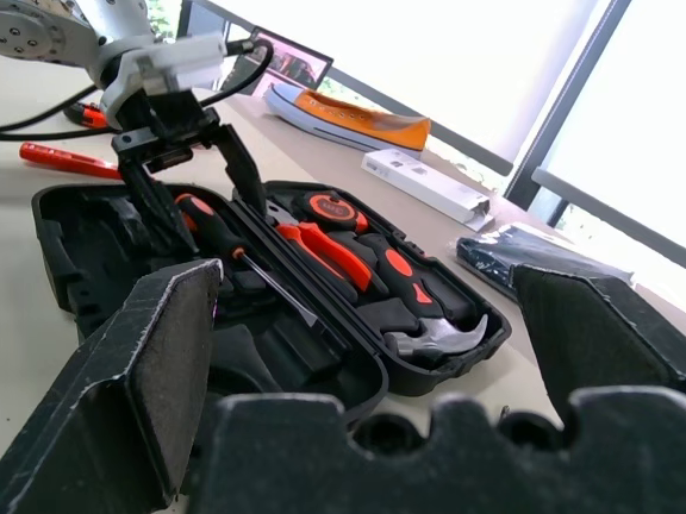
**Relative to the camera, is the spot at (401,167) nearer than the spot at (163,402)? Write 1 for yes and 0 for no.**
0

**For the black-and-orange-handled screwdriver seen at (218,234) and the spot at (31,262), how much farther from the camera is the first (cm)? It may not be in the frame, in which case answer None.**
about 5.4 cm

